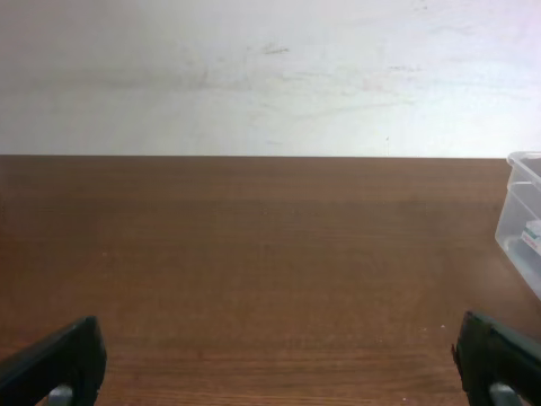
Operator: Distance, the spot at pixel (x=342, y=81) to the spot at pixel (x=32, y=204) in millimetres?
Robot: 483
Operator: Distance from the spot at pixel (x=77, y=362) to the spot at pixel (x=443, y=310) in millimetres?
Robot: 313
Operator: ok so the spot at pixel (x=342, y=81) and the spot at pixel (x=443, y=310), which one is further away from the camera in this shot
Robot: spot at pixel (x=342, y=81)
Operator: For this image, determine the depth of the spot at pixel (x=268, y=170). (Unit: millimetres)
Robot: 588
Operator: What depth does the camera see the spot at pixel (x=175, y=18) at in millimetres?
Robot: 540
Operator: I want to know how far the spot at pixel (x=77, y=362) is from the camera. (Unit: millimetres)
Robot: 84
Operator: Where along the depth axis is the spot at pixel (x=317, y=157), counting from the camera in millimetres?
Robot: 628
